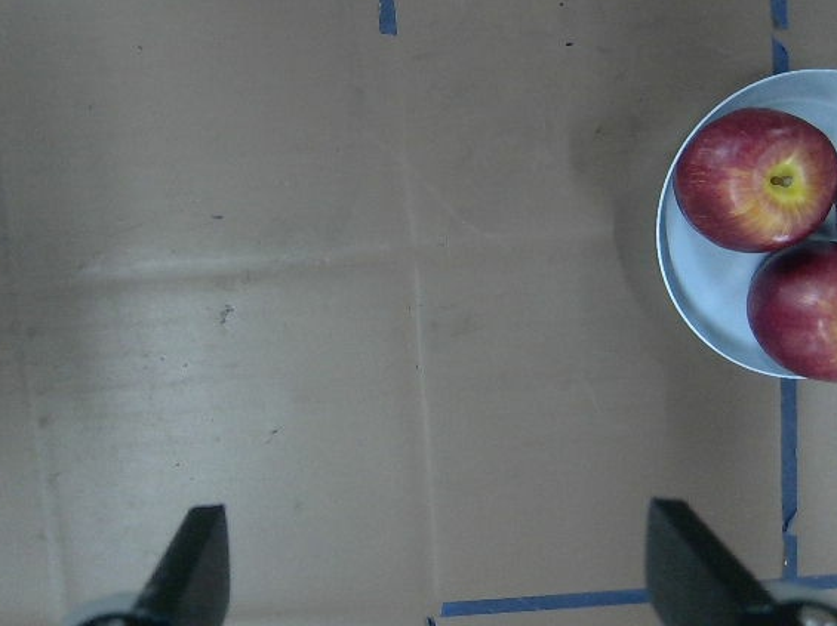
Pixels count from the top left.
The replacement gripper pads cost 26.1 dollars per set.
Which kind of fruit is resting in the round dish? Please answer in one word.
Apples

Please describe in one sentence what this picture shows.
The picture shows a brown, creased surface marked with strips of blue tape, with red apples in a pale round dish at the right edge and two dark gripper fingers at the bottom.

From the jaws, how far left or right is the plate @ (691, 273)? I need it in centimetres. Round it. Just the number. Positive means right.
17

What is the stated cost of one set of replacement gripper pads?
26.1 dollars

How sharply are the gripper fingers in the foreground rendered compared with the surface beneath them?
The gripper fingers appear blurred, whereas the surface is in clearer focus.

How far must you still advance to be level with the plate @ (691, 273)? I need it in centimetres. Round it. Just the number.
26

